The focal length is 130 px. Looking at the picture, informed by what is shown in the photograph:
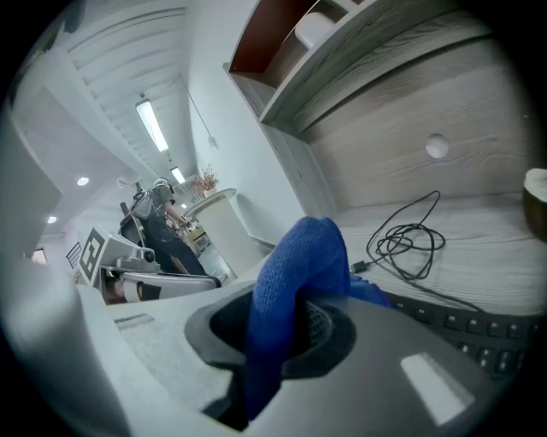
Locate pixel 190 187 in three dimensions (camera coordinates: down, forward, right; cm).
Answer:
(-104.1, 387.4, -286.8)

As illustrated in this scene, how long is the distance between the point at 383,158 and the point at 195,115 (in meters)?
1.940

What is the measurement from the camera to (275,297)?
6.9 centimetres

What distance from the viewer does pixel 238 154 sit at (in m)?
0.898

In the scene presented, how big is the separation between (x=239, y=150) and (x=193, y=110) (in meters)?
1.169

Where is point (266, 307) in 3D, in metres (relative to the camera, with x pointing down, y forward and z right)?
(0.054, 0.068, -0.005)

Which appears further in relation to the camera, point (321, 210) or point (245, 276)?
point (321, 210)

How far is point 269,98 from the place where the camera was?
30.6 centimetres

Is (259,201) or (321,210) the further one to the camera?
(259,201)

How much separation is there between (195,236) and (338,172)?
5.269 ft

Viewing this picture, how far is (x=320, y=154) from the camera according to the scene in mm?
359

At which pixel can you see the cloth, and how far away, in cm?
[296, 264], 8.1 cm

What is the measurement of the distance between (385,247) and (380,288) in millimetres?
74

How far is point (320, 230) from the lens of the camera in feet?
0.319

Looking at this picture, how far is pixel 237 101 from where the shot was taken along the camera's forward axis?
57.2 centimetres

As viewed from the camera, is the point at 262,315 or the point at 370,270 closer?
the point at 262,315

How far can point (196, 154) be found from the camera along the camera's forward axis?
2.284 m

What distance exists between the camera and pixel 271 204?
0.917 m
